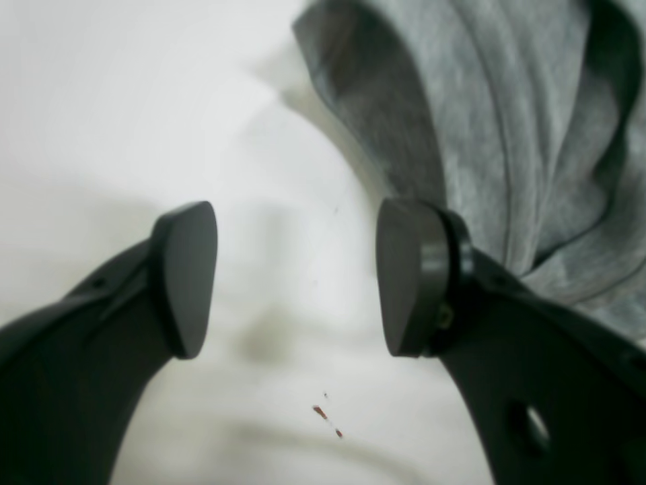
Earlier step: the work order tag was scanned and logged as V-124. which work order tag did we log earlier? V-124
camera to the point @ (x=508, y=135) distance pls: roughly 6.9 inches
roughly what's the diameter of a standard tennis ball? A standard tennis ball is about 6.7 cm across.
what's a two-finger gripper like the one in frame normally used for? It's used to grasp, hold and move objects.
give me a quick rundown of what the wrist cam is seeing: Two dark gripper fingers reach in from the bottom corners, open with a gap between them. A crumpled grey cloth lies at the upper right on a pale, whitish surface. There's also a small reddish mark on the surface near the bottom.
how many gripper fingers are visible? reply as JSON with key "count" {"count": 2}
